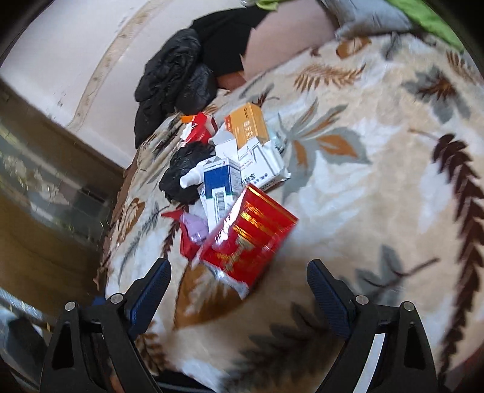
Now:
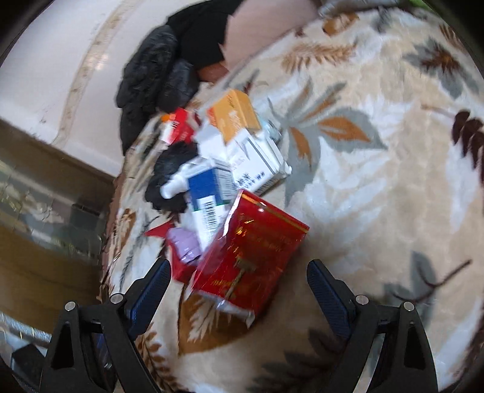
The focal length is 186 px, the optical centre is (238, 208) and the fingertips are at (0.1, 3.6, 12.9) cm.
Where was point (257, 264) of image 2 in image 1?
[254, 244]
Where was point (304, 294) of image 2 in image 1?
[290, 271]
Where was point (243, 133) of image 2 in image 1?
[253, 141]
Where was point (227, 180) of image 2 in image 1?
[237, 177]
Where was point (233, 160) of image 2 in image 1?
[242, 162]
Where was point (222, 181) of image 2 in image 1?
[233, 177]
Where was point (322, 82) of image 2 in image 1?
[326, 103]
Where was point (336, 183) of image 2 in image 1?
[325, 188]
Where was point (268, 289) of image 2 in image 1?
[261, 266]
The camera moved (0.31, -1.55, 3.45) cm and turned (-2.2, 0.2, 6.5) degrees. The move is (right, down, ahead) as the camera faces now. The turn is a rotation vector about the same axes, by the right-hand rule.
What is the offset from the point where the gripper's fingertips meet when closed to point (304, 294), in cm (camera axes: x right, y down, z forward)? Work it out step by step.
Same point in image 1: (290, 271)
Lens distortion: too large to triangulate
Depth by eye: about 11.4 cm
Right of the camera: about 4.5 cm
Down from the camera: about 6.0 cm
Offset = (right, down, depth) - fingertips = (4.5, 6.0, 11.4) - (0.1, 3.6, 12.9) = (4.4, 2.4, -1.5) cm
Between the fingers? no
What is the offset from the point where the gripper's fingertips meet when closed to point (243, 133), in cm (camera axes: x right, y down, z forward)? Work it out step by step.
Same point in image 1: (253, 141)
Lens distortion: small
Corrected for the turn = (253, 141) rotated by (2.2, -0.2, -6.5) degrees = (244, 132)
Parallax in x = 244 - 243 = 1 px, too small to triangulate
Depth by eye: about 15.9 cm
Right of the camera: about 0.4 cm
Down from the camera: about -6.8 cm
Offset = (right, down, depth) - fingertips = (0.4, -6.8, 15.9) - (0.1, 3.6, 12.9) = (0.3, -10.4, 3.0) cm
Between the fingers? no
